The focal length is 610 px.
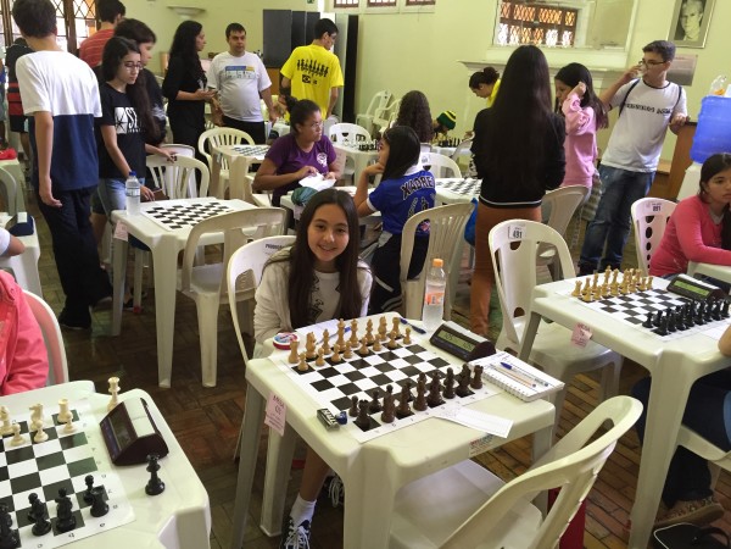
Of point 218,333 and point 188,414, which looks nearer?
point 188,414

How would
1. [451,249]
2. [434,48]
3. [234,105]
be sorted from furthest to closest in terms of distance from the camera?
[434,48]
[234,105]
[451,249]

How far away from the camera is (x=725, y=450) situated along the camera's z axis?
1.74 m

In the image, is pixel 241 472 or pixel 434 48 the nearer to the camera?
pixel 241 472

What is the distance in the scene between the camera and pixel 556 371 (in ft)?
7.34

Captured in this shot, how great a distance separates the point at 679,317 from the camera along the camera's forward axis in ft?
6.52

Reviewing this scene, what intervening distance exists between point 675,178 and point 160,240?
453 cm

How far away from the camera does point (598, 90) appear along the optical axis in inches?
238

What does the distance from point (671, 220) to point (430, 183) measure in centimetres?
110

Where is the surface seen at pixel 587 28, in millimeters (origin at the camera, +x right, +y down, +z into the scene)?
(2262, -2497, 6203)

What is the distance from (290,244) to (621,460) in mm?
1546

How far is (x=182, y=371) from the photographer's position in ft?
9.42

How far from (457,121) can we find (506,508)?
6992 mm

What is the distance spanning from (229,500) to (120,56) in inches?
85.4

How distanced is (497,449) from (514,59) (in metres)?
1.69

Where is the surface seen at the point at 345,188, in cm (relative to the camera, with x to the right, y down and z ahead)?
(-12, -51, 362)

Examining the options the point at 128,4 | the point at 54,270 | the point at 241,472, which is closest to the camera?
the point at 241,472

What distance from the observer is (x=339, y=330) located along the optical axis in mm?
1688

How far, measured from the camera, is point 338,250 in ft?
6.27

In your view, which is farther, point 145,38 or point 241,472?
point 145,38

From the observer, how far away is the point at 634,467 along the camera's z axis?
2.37 m

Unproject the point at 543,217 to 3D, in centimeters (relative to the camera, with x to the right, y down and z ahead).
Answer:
(108, -34, 368)

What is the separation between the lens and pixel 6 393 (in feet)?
4.83
